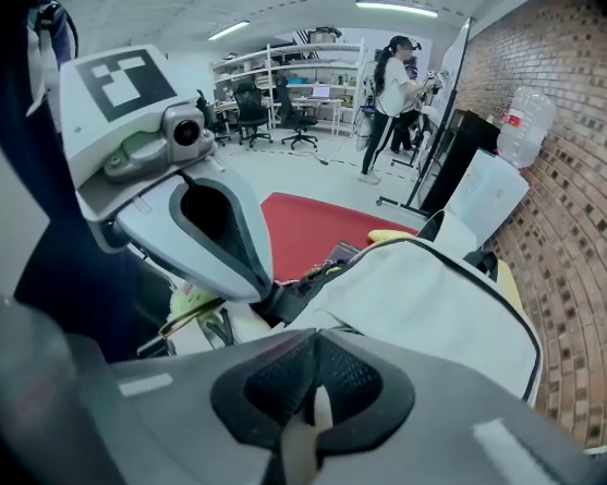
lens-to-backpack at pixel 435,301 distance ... 138 millimetres
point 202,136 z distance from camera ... 97 millimetres
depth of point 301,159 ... 2218 millimetres
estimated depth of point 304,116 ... 2328 millimetres
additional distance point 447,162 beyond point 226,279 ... 910 millimetres
